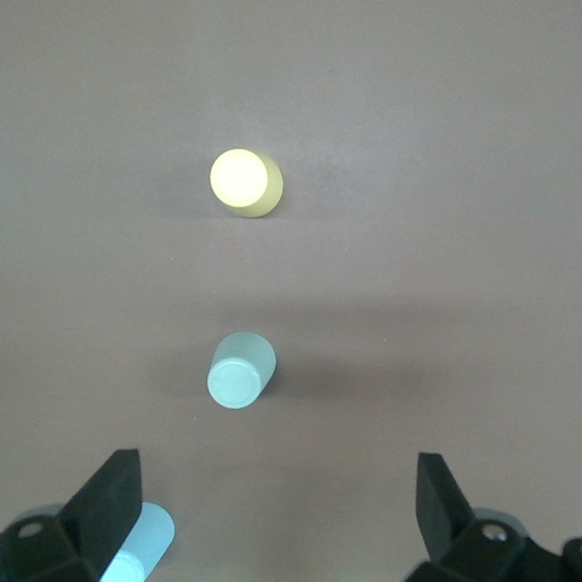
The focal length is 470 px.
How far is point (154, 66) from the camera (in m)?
0.52
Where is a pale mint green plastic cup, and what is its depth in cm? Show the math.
Pixel: (243, 369)
Edges: (215, 355), (266, 384)
Span in the image = √((266 - 215)² + (384 - 355)²) = 59 px
Real span ≈ 6.3 cm
Depth = focal length × real span / span in the image = 470 × 6.3 / 59 = 50.2 cm
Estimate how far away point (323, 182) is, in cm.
54.1
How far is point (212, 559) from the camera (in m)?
0.62
